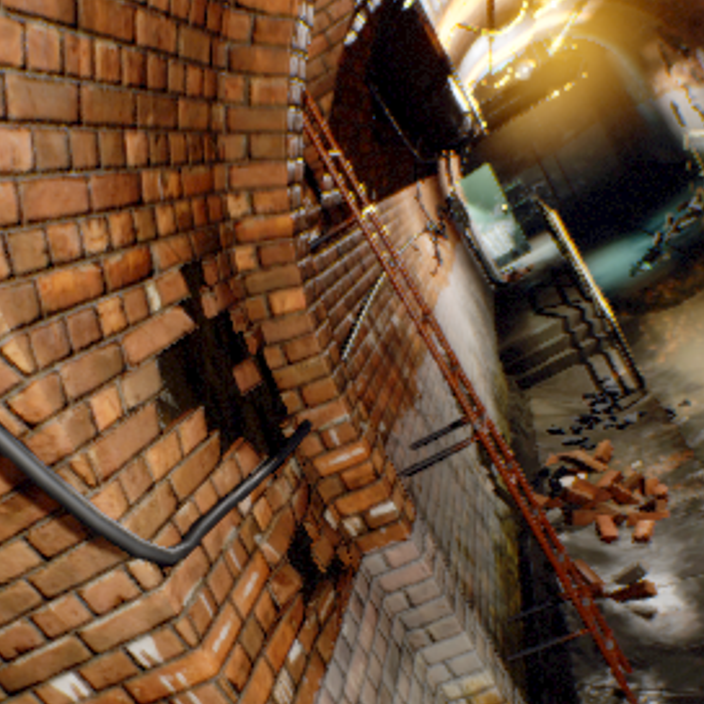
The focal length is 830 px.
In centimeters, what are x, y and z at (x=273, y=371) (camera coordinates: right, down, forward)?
(-31, 9, 312)

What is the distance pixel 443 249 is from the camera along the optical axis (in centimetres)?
1172

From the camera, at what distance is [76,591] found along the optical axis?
1856 millimetres

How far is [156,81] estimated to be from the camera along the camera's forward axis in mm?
2342

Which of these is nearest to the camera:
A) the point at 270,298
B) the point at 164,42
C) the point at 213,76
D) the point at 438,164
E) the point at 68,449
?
the point at 68,449

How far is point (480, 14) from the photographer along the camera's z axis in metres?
11.6

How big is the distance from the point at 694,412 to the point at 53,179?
27.3 feet

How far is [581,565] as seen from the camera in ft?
20.0

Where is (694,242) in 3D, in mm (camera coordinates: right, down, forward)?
(5881, -1721, 15607)

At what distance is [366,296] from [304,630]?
329cm

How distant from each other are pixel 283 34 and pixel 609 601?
446 cm

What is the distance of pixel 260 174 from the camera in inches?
117

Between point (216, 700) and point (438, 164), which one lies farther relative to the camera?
point (438, 164)

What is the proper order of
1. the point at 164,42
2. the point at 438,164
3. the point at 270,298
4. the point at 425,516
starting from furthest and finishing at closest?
the point at 438,164, the point at 425,516, the point at 270,298, the point at 164,42

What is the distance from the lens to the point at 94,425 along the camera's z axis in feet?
5.94

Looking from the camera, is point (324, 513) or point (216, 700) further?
point (324, 513)

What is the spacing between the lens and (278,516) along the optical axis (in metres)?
2.66

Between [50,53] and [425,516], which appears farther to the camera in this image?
[425,516]

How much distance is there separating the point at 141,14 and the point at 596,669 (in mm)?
4378

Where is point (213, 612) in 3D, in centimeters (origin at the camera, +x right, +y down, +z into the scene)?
(-36, 67, 201)

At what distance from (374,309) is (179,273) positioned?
3.28 m

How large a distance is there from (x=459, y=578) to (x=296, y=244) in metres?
2.26

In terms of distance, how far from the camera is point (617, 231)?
22049 mm
